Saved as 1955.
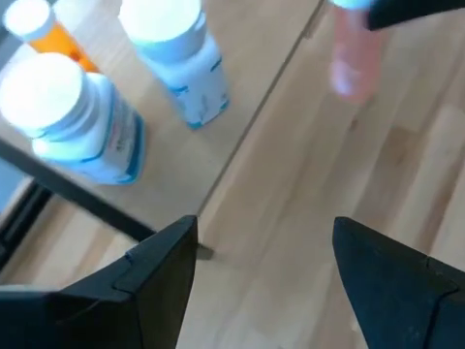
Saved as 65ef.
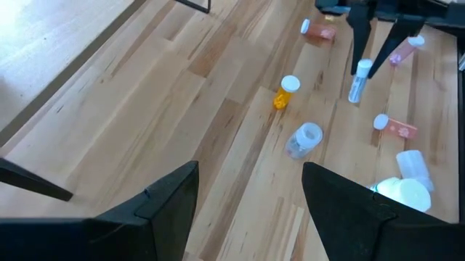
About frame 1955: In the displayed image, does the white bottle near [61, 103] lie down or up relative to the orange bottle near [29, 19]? down
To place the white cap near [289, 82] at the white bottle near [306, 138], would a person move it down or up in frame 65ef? down
